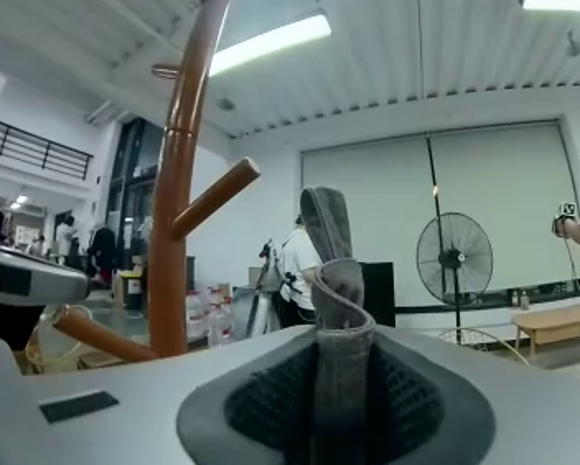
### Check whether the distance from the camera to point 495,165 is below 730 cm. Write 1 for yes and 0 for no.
1

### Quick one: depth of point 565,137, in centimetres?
263.9

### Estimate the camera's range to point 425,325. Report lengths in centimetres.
370.3

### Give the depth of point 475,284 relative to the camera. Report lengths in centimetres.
244.6

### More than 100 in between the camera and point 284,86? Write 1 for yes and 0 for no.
1

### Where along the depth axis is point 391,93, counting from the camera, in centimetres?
362.3

